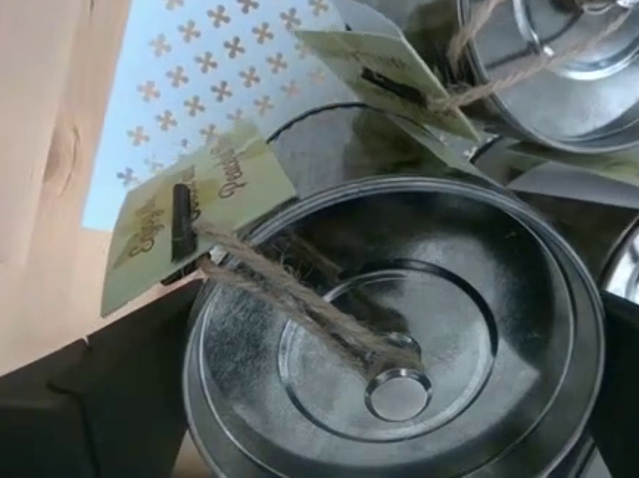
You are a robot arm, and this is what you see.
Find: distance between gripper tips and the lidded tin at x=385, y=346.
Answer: 26 millimeters
